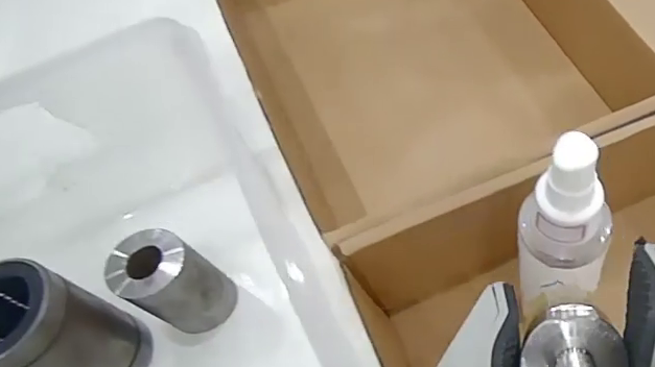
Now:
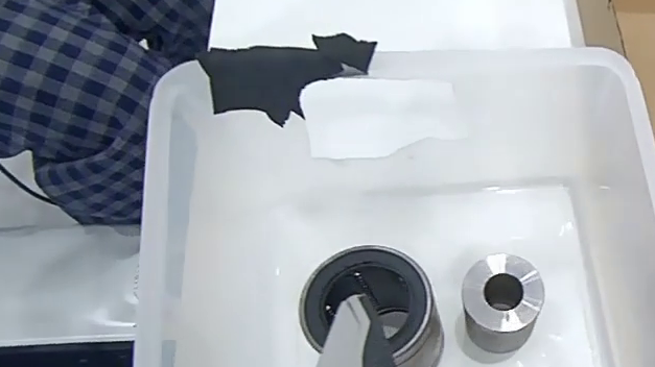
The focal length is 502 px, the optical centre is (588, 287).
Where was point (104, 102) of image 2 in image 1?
out of view
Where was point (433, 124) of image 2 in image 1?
[56, 148]
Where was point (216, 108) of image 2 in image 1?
out of view
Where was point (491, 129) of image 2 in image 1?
[117, 134]
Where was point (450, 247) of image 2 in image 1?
hidden
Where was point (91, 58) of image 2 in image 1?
out of view
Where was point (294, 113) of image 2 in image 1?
out of view
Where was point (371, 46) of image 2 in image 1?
out of view
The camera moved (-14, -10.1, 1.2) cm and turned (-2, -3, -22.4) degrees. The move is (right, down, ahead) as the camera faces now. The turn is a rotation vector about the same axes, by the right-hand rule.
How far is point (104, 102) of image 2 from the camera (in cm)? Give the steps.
Match in image 1: out of view, so can't triangulate
Estimated depth ≈ 38.8 cm
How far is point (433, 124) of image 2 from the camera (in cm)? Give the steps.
Match in image 1: (56, 148)
Lens distortion: too large to triangulate
Estimated depth ≈ 24.4 cm
